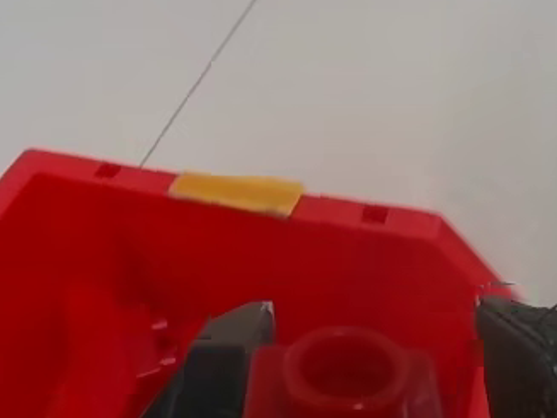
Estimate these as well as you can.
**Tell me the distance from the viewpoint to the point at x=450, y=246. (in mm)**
180

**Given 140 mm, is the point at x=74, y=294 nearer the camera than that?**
No.

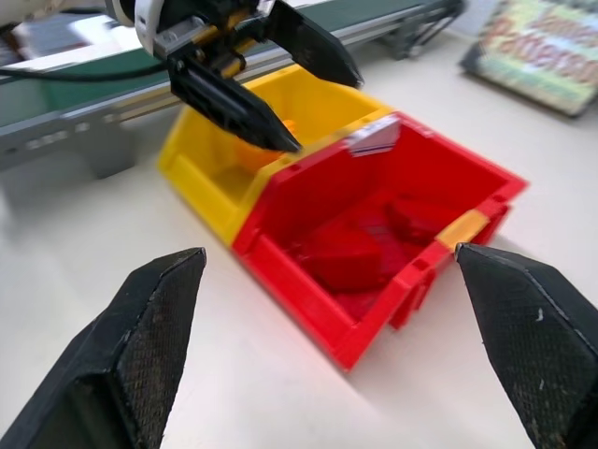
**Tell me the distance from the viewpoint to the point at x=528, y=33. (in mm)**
488

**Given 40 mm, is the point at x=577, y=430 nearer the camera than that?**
No.

